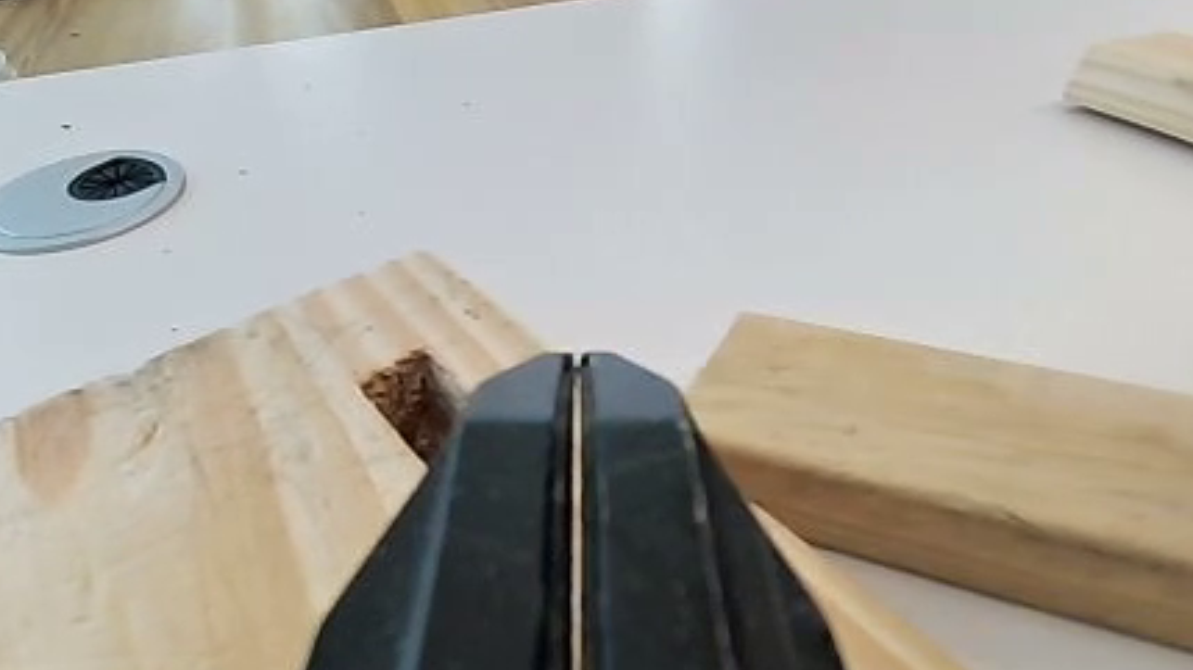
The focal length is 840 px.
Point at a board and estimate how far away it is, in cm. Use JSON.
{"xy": [1130, 510], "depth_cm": 12.4}
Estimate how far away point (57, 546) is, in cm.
11.9
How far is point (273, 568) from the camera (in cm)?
11.4
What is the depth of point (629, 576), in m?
0.063
